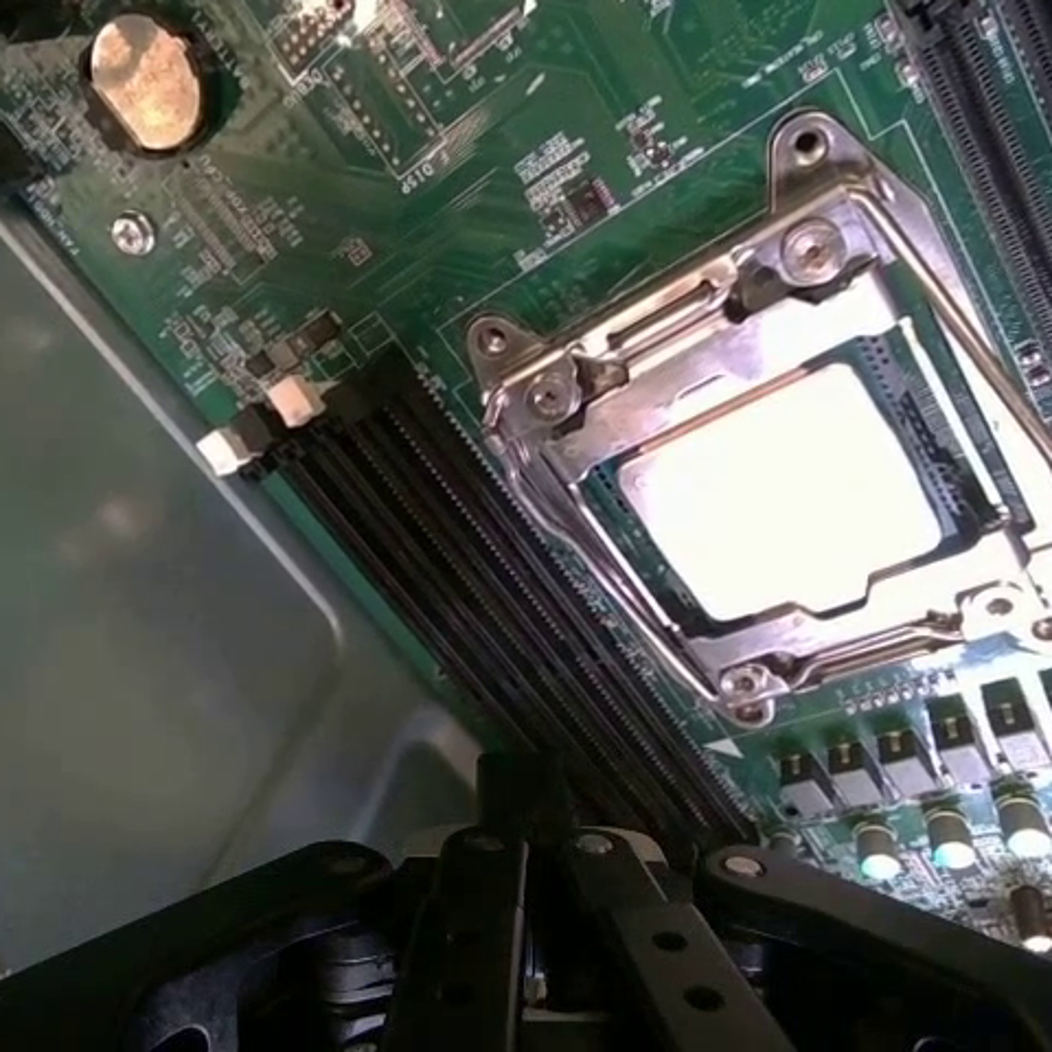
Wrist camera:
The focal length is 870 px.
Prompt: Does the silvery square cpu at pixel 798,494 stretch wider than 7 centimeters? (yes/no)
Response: No.

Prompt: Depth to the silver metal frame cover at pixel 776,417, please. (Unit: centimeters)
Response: 13.5 centimeters.

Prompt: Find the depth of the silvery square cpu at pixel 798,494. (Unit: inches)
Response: It's roughly 5.5 inches from the lens.

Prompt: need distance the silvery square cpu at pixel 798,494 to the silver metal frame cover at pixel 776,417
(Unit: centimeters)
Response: Straight line: 1.4 centimeters.

